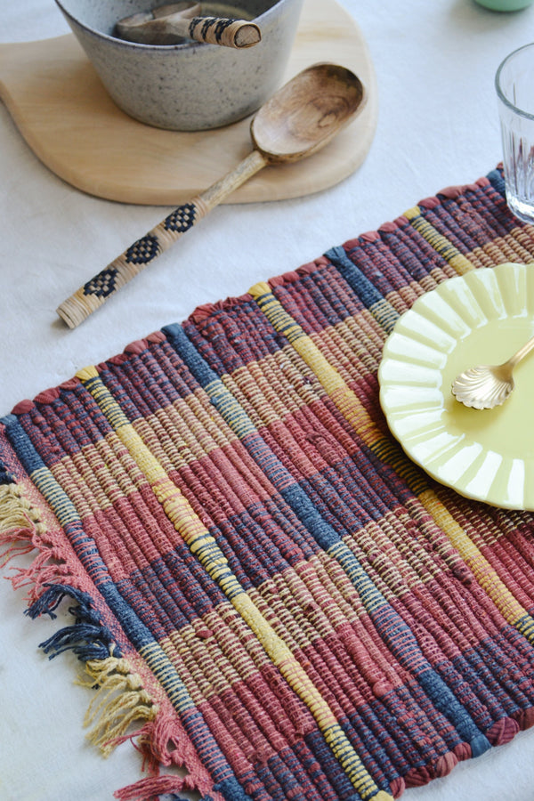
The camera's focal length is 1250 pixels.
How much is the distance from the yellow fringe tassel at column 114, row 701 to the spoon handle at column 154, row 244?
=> Approx. 33.2 cm.
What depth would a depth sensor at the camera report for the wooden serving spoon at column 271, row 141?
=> Approx. 92.4 cm.
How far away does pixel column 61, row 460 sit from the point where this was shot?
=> Approx. 80.0 cm.
